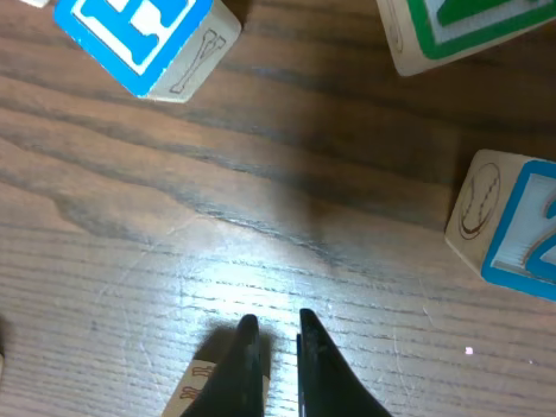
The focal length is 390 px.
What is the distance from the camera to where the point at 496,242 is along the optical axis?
0.089 meters

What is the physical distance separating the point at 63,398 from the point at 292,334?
0.099 meters

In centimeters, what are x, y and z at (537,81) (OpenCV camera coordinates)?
(7.2, -3.5, 10.7)

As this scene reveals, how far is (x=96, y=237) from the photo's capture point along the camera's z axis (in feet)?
0.441

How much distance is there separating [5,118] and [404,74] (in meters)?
0.132

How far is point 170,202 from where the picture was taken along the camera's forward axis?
12.8 centimetres

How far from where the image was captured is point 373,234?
12.2 centimetres

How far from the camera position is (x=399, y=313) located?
12.7cm

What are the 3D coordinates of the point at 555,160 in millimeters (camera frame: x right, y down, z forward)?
(79, -14, 111)

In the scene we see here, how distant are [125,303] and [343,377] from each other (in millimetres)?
100

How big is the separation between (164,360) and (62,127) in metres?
0.091

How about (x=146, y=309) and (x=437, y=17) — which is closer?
(x=437, y=17)

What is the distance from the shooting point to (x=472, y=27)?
7.9cm

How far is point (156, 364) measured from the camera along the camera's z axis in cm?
14.3

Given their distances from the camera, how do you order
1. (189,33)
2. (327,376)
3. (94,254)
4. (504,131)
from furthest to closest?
(94,254), (504,131), (189,33), (327,376)

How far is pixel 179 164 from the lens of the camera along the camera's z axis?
0.410 feet

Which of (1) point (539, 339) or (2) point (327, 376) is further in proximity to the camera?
(1) point (539, 339)

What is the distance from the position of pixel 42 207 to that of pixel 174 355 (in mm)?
72

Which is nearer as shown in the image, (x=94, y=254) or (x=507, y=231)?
(x=507, y=231)

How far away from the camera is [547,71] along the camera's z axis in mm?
106

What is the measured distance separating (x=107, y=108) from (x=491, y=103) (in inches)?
4.61

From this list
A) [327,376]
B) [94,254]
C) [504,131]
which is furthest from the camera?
[94,254]

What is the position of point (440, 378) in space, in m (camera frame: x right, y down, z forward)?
(0.054, 0.057, 0.130)
